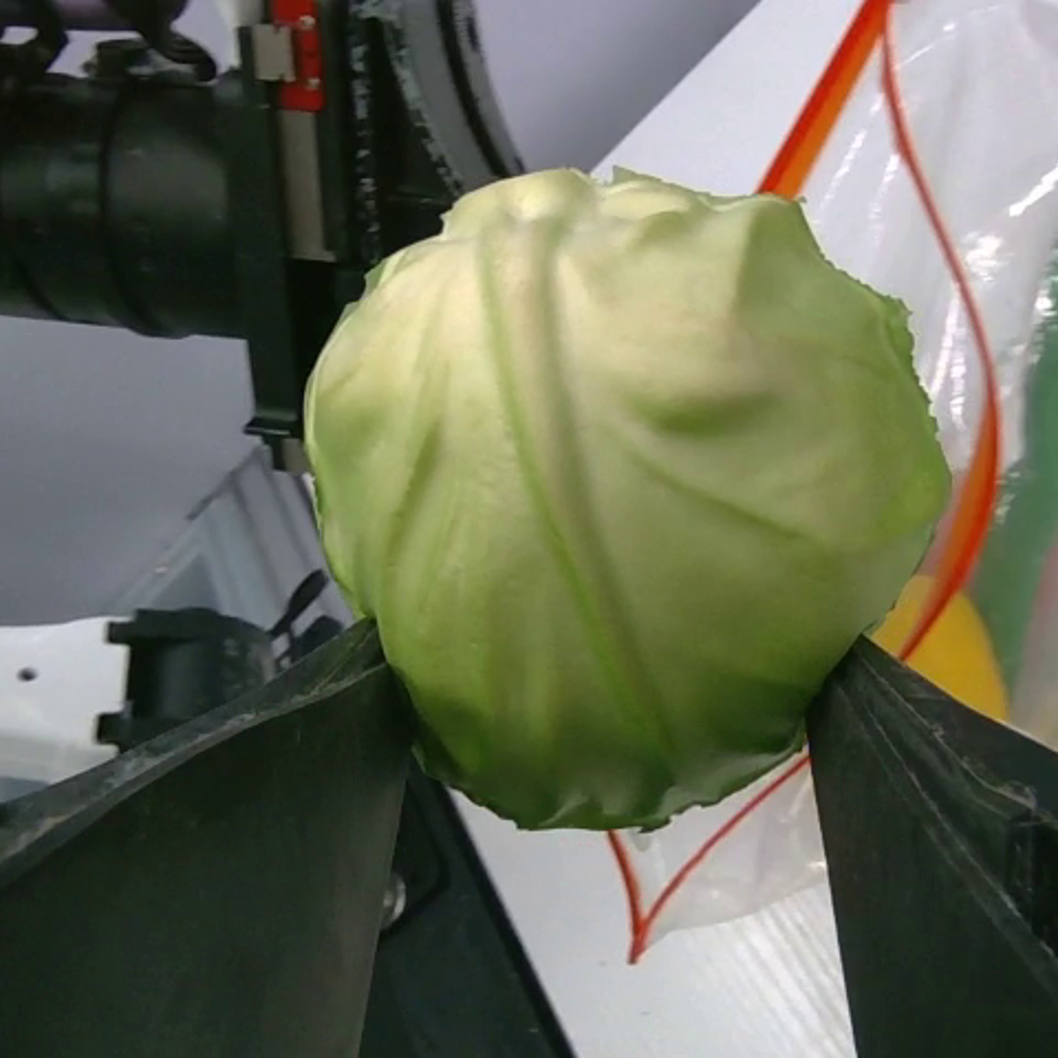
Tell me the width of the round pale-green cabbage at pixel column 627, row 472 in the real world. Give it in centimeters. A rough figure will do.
approximately 8 cm
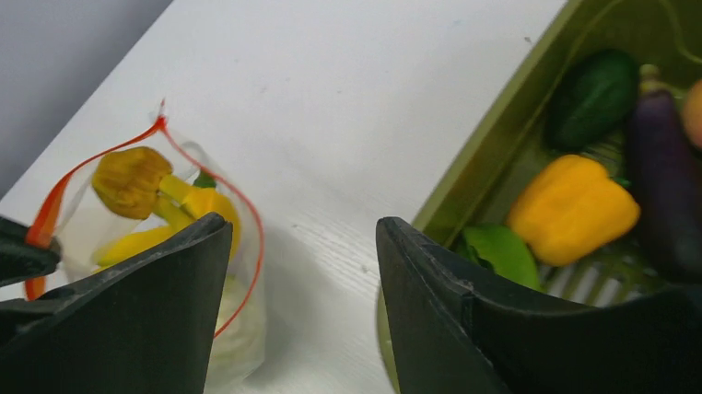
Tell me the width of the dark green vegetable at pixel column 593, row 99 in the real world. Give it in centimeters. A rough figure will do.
approximately 6 cm
